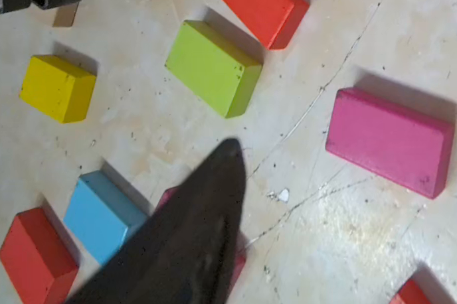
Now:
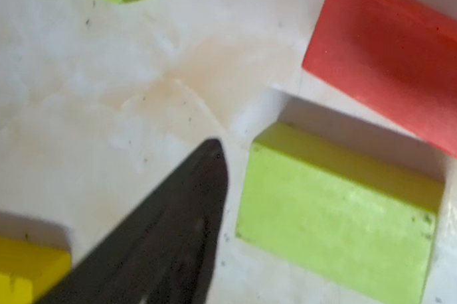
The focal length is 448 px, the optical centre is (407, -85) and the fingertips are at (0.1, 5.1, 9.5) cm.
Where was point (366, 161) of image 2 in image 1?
[231, 46]
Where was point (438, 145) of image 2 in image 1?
[254, 34]
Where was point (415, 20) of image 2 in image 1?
out of view
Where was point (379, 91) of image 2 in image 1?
[241, 7]
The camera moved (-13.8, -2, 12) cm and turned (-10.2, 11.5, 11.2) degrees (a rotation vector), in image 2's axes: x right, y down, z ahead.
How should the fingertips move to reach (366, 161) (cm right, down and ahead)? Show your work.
Same point in image 1: (231, 46)
Lens distortion: small
With the camera's turn undone = (231, 46) rotated by (10.2, -11.5, -11.2) degrees = (152, 14)
Shift in x = 152 - 366 = -214 px
Pixels from centre = 152 - 407 = -255 px
Depth = (focal length * move right - pixels from centre * move ahead) / shift = (448 * (-13.8) - (-255) * 12) / (-214) = (-6182.4 - (-3060)) / (-214) = -3122.4 / (-214) = 14.6 cm
Right of the camera ~ -1.3 cm
Down from the camera ~ 7.5 cm
Offset = (right, down, depth) - fingertips = (-1.3, 7.5, 14.6) - (0.1, 5.1, 9.5) = (-1.4, 2.4, 5.1) cm
Is that point where the fingertips would close? no
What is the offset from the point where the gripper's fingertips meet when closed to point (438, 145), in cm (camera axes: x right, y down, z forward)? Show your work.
Same point in image 1: (254, 34)
Lens distortion: small
With the camera's turn undone = (254, 34) rotated by (10.2, -11.5, -11.2) degrees = (174, -4)
Shift in x = 174 - 438 = -264 px
Pixels from centre = 174 - 407 = -233 px
Depth = (focal length * move right - pixels from centre * move ahead) / shift = (448 * (-13.8) - (-233) * 12) / (-264) = (-6182.4 - (-2796)) / (-264) = -3386.4 / (-264) = 12.8 cm
Right of the camera ~ 0.9 cm
Down from the camera ~ 6.1 cm
Offset = (right, down, depth) - fingertips = (0.9, 6.1, 12.8) - (0.1, 5.1, 9.5) = (0.8, 1.0, 3.3) cm
Is that point where the fingertips would close? no
